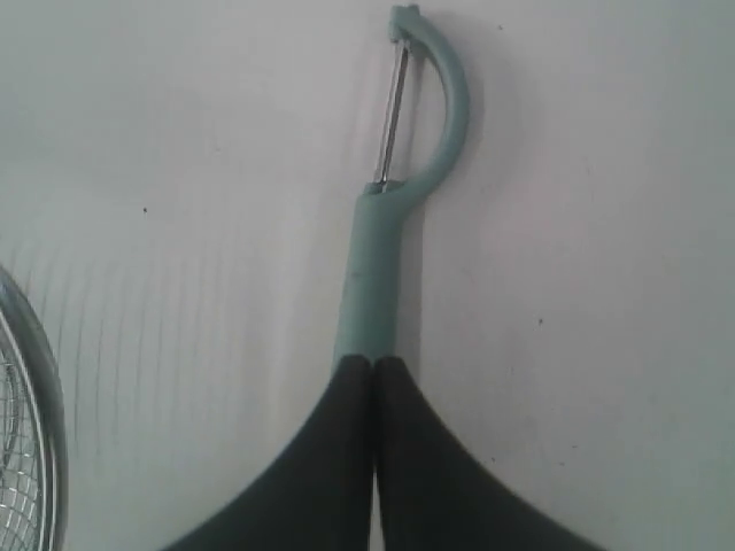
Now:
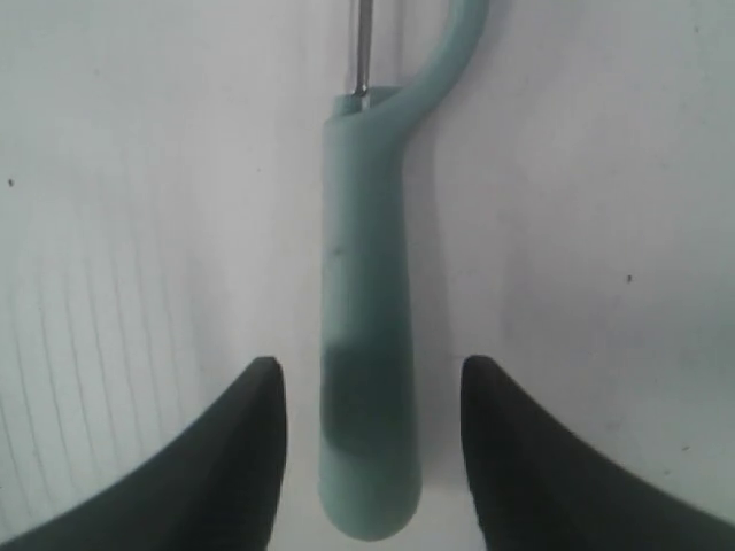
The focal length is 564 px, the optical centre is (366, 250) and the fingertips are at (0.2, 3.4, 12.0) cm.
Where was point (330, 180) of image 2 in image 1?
[356, 233]
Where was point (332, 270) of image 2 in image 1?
[351, 286]
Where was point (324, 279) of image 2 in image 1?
[344, 297]
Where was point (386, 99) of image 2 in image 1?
[397, 187]
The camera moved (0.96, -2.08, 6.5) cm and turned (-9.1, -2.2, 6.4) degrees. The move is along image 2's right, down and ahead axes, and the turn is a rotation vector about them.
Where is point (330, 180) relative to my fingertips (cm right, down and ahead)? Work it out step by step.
In image 1: (356, 233)
Lens distortion: small
With the camera's turn undone = (356, 233) rotated by (9.1, 2.2, -6.4) degrees = (371, 142)
Parallax in x = 371 - 330 = 41 px
Pixels from centre = 371 - 366 = 5 px
Depth = (focal length * move right - pixels from centre * move ahead) / parallax = (564 * 0.96 - 5 * 6.5) / 41 = (541.44 - 32.5) / 41 = 508.94 / 41 = 12.4 cm
Right of the camera = (x - centre x) * depth / focal length = (330 - 366) * 12.4 / 564 = -0.8 cm
Down from the camera = (y - centre y) * depth / focal length = (180 - 250) * 12.4 / 564 = -1.5 cm
Offset = (right, down, depth) - fingertips = (-0.8, -1.5, 12.4) - (0.2, 3.4, 12.0) = (-1.0, -4.9, 0.4) cm
Between the fingers? no
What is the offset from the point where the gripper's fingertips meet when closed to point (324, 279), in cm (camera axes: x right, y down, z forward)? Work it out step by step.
In image 1: (344, 297)
Lens distortion: small
With the camera's turn undone = (344, 297) rotated by (9.1, 2.2, -6.4) degrees = (366, 208)
Parallax in y = 208 - 279 = -71 px
Pixels from centre = 208 - 250 = -42 px
Depth = (focal length * move down - pixels from centre * move ahead) / parallax = (564 * (-2.08) - (-42) * 6.5) / (-71) = (-1173.12 - (-273)) / (-71) = -900.12 / (-71) = 12.7 cm
Right of the camera = (x - centre x) * depth / focal length = (324 - 366) * 12.7 / 564 = -0.9 cm
Down from the camera = (y - centre y) * depth / focal length = (279 - 250) * 12.7 / 564 = 0.7 cm
Offset = (right, down, depth) - fingertips = (-0.9, 0.7, 12.7) - (0.2, 3.4, 12.0) = (-1.1, -2.7, 0.7) cm
Between the fingers? no
